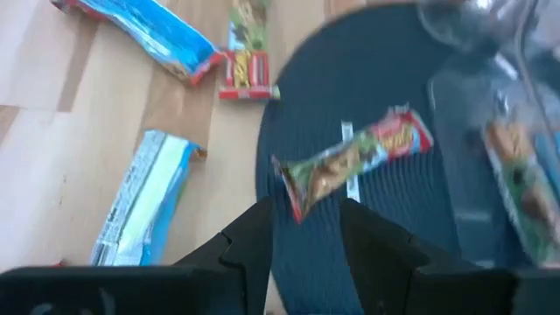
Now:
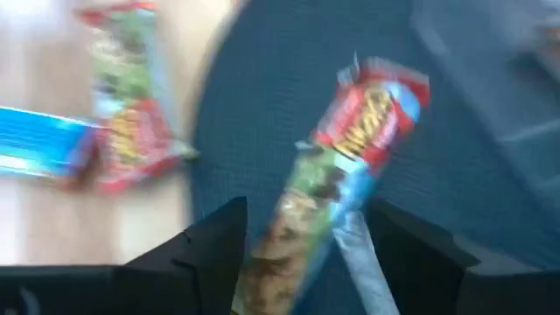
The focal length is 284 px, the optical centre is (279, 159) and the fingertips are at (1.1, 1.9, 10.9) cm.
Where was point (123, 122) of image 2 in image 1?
[244, 60]
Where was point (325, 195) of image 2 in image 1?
[364, 157]
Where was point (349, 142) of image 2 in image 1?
[385, 142]
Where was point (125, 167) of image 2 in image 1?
[239, 87]
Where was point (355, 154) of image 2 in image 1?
[385, 149]
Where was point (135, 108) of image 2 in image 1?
[253, 55]
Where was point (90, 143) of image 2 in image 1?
[214, 62]
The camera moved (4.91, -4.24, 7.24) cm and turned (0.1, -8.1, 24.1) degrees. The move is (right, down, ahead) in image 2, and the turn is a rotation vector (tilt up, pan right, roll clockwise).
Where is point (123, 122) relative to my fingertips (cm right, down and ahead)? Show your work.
Match in image 1: (244, 60)
Lens distortion: small
With the camera's turn undone = (244, 60) rotated by (-0.1, 8.1, -24.1) degrees = (247, 77)
Parallax in x = 247 - 123 = 124 px
Pixels from centre = 247 - 279 = -32 px
Depth = (focal length × move right - pixels from centre × move ahead) / parallax = (284 × 4.91 - (-32) × 7.24) / 124 = (1394.44 - (-231.68)) / 124 = 1626.12 / 124 = 13.1 cm
Right of the camera = (x - centre x) × depth / focal length = (123 - 279) × 13.1 / 284 = -7.2 cm
Down from the camera = (y - centre y) × depth / focal length = (122 - 159) × 13.1 / 284 = -1.7 cm
Offset = (right, down, depth) - fingertips = (-7.2, -1.7, 13.1) - (1.1, 1.9, 10.9) = (-8.3, -3.6, 2.2) cm
Would closing now pinch that exact spot? no
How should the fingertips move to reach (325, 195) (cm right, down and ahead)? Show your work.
Match in image 1: (364, 157)
Lens distortion: small
With the camera's turn undone = (364, 157) rotated by (-0.1, 8.1, -24.1) degrees = (400, 112)
Parallax in y = 112 - 195 = -83 px
Pixels from centre = 112 - 159 = -47 px
Depth = (focal length × move down - pixels from centre × move ahead) / parallax = (284 × (-4.24) - (-47) × 7.24) / (-83) = (-1204.16 - (-340.28)) / (-83) = -863.88 / (-83) = 10.4 cm
Right of the camera = (x - centre x) × depth / focal length = (325 - 279) × 10.4 / 284 = 1.7 cm
Down from the camera = (y - centre y) × depth / focal length = (195 - 159) × 10.4 / 284 = 1.3 cm
Offset = (right, down, depth) - fingertips = (1.7, 1.3, 10.4) - (1.1, 1.9, 10.9) = (0.6, -0.6, -0.5) cm
Would closing now pinch that exact spot? yes
